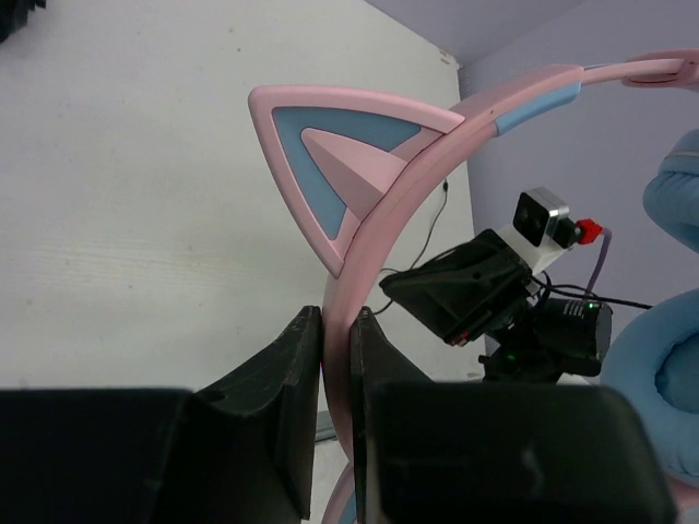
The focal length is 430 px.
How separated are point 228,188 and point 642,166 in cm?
67.9

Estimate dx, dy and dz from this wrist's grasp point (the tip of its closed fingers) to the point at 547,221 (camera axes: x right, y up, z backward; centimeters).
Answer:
(17.3, 5.6, -21.4)

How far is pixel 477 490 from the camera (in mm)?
30

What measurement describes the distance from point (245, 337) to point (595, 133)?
0.714m

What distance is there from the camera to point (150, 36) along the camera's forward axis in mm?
492

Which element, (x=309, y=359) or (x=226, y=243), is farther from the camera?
(x=226, y=243)

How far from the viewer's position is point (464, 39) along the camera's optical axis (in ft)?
2.943

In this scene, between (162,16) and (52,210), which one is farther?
(162,16)

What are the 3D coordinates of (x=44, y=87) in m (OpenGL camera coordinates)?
(-0.302, 0.176, -0.413)

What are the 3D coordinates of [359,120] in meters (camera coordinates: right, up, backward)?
(0.002, 0.039, -0.113)

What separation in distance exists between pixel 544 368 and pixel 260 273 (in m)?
0.343

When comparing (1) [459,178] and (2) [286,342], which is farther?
(1) [459,178]

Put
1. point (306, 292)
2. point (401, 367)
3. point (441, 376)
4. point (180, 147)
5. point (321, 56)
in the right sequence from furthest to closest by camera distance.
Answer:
point (441, 376)
point (321, 56)
point (306, 292)
point (180, 147)
point (401, 367)

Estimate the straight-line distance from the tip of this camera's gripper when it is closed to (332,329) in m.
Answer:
0.023

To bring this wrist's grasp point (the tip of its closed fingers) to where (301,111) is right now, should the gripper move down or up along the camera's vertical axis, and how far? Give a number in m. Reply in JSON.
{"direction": "up", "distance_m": 0.058}

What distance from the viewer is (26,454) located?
1.23 inches

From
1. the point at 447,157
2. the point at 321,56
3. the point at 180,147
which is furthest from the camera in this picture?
the point at 321,56

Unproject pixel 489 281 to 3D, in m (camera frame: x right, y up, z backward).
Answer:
(0.116, -0.011, -0.359)

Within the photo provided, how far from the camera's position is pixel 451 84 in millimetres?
931

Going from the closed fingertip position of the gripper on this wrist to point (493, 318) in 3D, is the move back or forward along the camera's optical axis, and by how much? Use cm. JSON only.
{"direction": "forward", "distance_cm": 22.7}

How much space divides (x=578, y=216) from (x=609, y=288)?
0.471 feet

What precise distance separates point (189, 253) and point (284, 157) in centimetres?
40.4

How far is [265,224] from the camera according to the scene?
55.9 centimetres

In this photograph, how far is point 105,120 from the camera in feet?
1.463

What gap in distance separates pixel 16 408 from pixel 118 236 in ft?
1.510

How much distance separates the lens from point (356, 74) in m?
0.726

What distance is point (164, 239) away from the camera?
46.9cm
